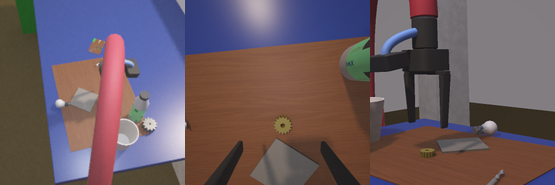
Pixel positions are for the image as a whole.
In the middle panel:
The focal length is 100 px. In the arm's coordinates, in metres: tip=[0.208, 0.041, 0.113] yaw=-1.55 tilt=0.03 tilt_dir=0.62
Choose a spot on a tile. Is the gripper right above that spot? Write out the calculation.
Tile: pixel (283, 165)
Going straight down, the gripper lands at: (281, 123)
Offset right in the picture ≈ 0.003 m
Offset up in the picture ≈ -0.071 m
Picture right, in the arm's axes = (cos(yaw), sin(yaw)) = (cos(-1.55), sin(-1.55)) = (0.021, -1.000)
Picture up, in the arm's axes = (-sin(yaw), cos(yaw)) = (1.000, 0.021)
Move = offset right × picture right + offset up × picture up = 0.003 × (0.021, -1.000) + (-0.071) × (1.000, 0.021) = (-0.071, -0.004) m
Goal = tip + move = (0.208, 0.041) + (-0.071, -0.004) = (0.137, 0.037) m
Distance to move = √((-0.071)² + (-0.004)²) = 0.071 m
Lined up (within 0.02 m)? 0.071 ≥ 0.02, so no
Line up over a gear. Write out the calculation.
Gear: pixel (282, 126)
Going straight down, the gripper lands at: (281, 123)
Offset right in the picture ≈ 0.000 m
Offset up in the picture ≈ -0.002 m
Picture right, in the arm's axes = (cos(yaw), sin(yaw)) = (cos(-1.55), sin(-1.55)) = (0.021, -1.000)
Picture up, in the arm's axes = (-sin(yaw), cos(yaw)) = (1.000, 0.021)
Move = offset right × picture right + offset up × picture up = 0.000 × (0.021, -1.000) + (-0.002) × (1.000, 0.021) = (-0.002, 0.000) m
Goal = tip + move = (0.208, 0.041) + (-0.002, 0.000) = (0.206, 0.041) m
Distance to move = √((-0.002)² + 0.000²) = 0.002 m
Lined up before moving (within 0.02 m)? 0.002 < 0.02, so yes
